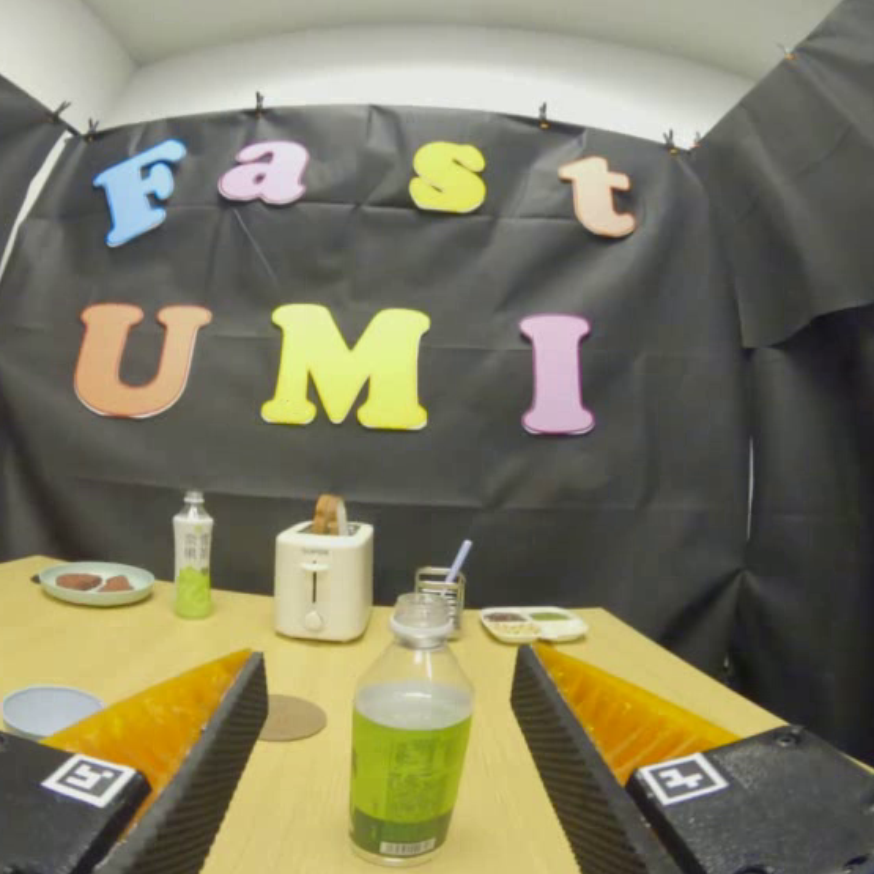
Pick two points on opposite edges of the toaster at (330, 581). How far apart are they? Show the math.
Physical span: about 13.1 cm
Endpoints: (274, 581), (372, 581)
Apparent span = 372 - 274 = 98 px
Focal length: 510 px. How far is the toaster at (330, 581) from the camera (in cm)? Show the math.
Depth = focal length * physical span / apparent span = 510 * 13.1 / 98 = 68.2 cm
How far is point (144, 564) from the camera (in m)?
0.928
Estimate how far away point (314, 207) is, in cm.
103.5
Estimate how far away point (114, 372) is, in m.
0.982
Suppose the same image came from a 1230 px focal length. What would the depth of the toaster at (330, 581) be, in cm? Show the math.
Depth = focal length * physical span / apparent span = 1230 * 13.1 / 98 = 164.4 cm
